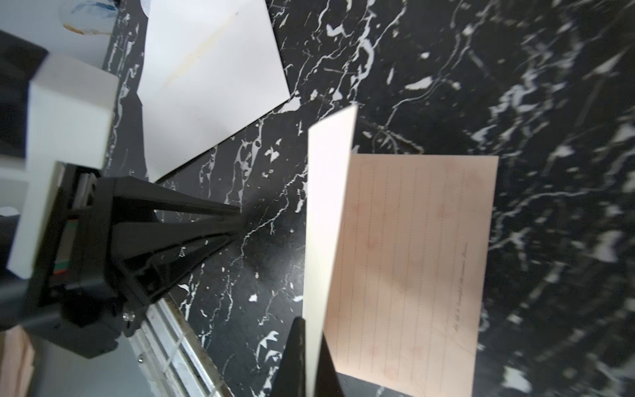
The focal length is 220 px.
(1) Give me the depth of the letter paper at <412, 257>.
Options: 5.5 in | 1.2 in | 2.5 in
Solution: 5.5 in
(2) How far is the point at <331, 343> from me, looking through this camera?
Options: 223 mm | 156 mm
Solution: 156 mm
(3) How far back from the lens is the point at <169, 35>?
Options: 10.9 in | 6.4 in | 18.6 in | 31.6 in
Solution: 10.9 in
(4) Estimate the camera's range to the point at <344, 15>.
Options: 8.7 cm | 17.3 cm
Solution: 17.3 cm
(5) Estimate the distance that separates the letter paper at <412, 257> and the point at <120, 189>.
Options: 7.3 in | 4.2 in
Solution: 7.3 in
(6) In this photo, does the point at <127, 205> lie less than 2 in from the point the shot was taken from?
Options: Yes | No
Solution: No
